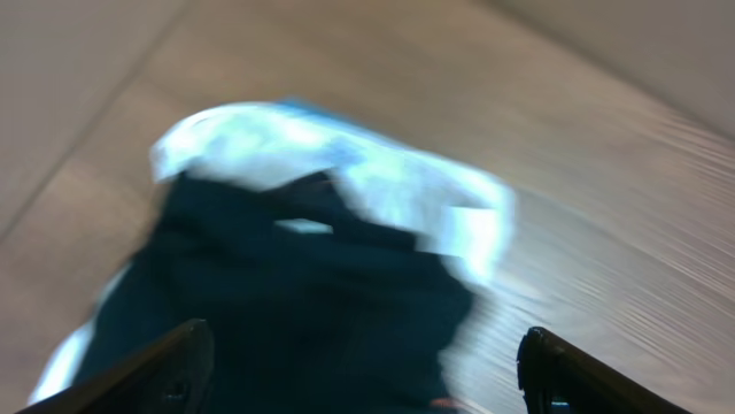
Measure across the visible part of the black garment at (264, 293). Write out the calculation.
Real span: about 27.0 cm
Edge pixels: (113, 293), (470, 293)
Span in the image = 470 - 113 = 357 px
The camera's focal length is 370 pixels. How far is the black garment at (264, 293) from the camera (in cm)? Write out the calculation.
Distance = focal length * real span / span in the image = 370 * 27.0 / 357 = 28.0 cm
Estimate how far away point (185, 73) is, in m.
0.383
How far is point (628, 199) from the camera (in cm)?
38.9
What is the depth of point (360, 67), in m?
0.396
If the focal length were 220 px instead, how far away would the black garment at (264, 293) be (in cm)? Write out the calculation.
Distance = focal length * real span / span in the image = 220 * 27.0 / 357 = 16.6 cm
